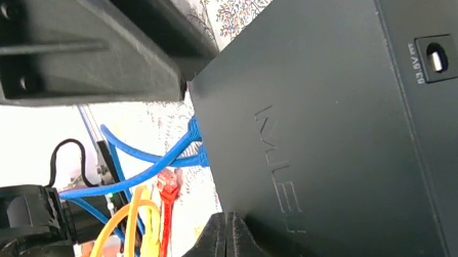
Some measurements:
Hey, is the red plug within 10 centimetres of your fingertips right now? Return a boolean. False
